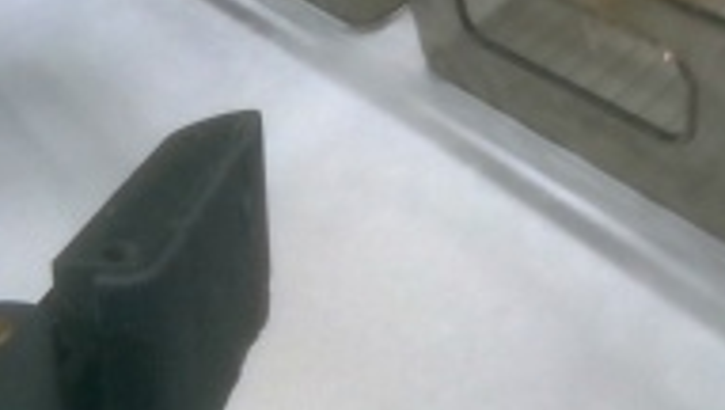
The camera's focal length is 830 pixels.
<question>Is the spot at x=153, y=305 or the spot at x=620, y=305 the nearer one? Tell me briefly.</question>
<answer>The spot at x=153, y=305.</answer>
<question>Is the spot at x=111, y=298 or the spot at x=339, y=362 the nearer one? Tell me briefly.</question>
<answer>The spot at x=111, y=298.</answer>
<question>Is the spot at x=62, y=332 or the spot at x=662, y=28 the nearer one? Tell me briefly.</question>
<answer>The spot at x=62, y=332.</answer>
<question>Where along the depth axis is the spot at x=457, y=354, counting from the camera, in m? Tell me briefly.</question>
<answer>The camera is 0.222 m from the spot at x=457, y=354.</answer>
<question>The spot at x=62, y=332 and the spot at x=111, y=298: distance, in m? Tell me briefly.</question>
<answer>roughly 0.006 m</answer>
